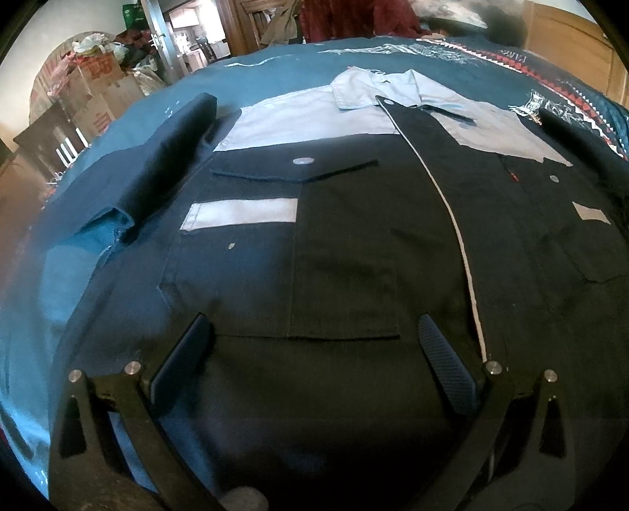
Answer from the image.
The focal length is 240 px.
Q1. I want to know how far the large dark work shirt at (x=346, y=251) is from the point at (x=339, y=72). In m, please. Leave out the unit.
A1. 0.395

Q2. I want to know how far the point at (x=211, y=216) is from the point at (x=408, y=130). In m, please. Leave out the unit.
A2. 0.169

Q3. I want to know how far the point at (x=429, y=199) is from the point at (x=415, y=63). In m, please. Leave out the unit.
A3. 0.493

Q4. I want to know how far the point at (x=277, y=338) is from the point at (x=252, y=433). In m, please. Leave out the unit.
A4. 0.041

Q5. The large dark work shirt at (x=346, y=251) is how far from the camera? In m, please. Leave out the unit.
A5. 0.114

